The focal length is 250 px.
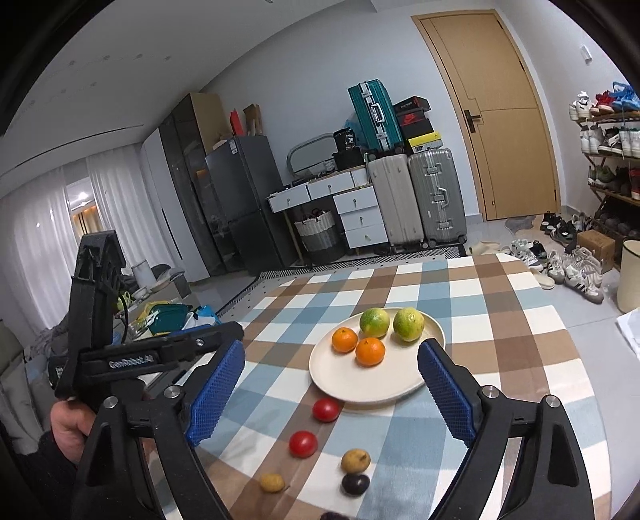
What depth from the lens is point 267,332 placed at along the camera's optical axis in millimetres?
555

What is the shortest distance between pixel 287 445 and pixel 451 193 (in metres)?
2.10

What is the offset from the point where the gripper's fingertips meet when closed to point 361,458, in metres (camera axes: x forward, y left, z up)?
(0.071, -0.029, -0.149)

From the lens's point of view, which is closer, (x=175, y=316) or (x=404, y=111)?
(x=175, y=316)

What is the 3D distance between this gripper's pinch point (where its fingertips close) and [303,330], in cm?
40.6

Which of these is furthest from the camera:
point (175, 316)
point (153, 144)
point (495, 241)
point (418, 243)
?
point (153, 144)

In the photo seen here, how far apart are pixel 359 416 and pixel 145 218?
426.5 cm

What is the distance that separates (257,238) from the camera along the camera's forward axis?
2.64m

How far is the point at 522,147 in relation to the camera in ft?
5.57

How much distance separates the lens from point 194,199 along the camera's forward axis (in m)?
2.85

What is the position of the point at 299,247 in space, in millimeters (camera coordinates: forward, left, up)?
(2650, 355, 319)

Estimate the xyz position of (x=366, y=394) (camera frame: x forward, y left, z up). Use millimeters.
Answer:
(305, -48, -159)

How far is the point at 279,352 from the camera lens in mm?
467

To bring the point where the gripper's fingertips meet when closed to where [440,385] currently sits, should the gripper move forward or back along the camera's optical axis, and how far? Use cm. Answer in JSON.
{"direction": "back", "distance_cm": 3.6}

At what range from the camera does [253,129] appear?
2491mm

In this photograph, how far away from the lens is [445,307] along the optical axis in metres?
0.43

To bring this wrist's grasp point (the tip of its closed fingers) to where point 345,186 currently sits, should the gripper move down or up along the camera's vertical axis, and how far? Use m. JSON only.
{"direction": "up", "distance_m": 0.840}

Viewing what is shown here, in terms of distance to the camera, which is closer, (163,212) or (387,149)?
(387,149)

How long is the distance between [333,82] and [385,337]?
2.75 metres

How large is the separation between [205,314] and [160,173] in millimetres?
2992

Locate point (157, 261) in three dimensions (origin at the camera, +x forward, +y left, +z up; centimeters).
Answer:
(324.0, 280.4, 25.5)

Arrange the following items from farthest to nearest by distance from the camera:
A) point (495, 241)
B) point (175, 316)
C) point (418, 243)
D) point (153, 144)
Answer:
1. point (153, 144)
2. point (418, 243)
3. point (495, 241)
4. point (175, 316)

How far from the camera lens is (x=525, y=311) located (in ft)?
1.07

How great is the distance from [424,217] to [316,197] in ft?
3.30

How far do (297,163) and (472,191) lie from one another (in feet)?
6.29

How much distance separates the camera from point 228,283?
2.98 m

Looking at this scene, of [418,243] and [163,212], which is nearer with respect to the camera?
[418,243]
